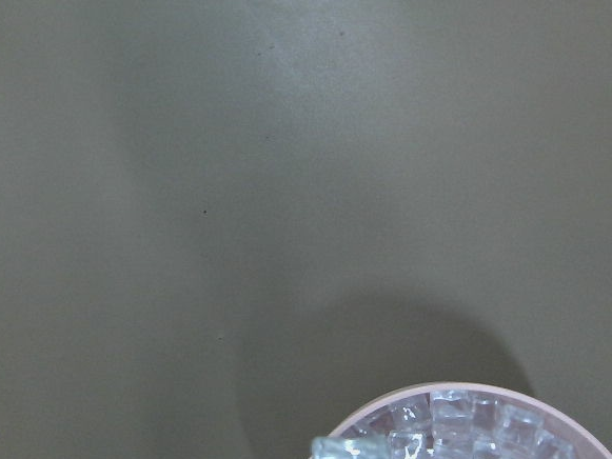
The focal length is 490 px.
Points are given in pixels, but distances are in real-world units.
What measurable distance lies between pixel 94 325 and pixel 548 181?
358 mm

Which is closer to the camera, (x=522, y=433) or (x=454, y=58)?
(x=522, y=433)

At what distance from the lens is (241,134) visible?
37.8cm

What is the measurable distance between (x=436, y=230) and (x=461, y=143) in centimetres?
6.8

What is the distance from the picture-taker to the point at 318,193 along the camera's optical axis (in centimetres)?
37.0

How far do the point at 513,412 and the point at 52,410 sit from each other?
0.328 meters

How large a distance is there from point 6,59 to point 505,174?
1.334 feet

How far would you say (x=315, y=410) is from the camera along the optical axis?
35.7 cm

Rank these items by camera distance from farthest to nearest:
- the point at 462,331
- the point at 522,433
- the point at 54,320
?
the point at 54,320
the point at 462,331
the point at 522,433

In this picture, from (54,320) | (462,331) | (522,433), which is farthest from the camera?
(54,320)

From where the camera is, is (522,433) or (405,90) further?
(405,90)

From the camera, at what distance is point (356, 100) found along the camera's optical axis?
373 mm

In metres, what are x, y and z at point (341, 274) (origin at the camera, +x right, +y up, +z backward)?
(0.027, -0.033, -0.364)

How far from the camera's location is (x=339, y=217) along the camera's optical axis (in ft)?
1.204

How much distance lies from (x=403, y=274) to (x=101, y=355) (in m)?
0.237

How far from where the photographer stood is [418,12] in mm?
375

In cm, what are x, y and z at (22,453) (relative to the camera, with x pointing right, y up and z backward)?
(-21.5, -17.0, -37.1)

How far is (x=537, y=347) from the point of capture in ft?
1.145

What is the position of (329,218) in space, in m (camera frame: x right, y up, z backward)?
(0.018, 0.008, -0.367)

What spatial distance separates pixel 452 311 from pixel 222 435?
0.192 metres

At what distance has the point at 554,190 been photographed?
1.170ft

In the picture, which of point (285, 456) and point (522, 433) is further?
point (285, 456)

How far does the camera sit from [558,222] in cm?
35.5
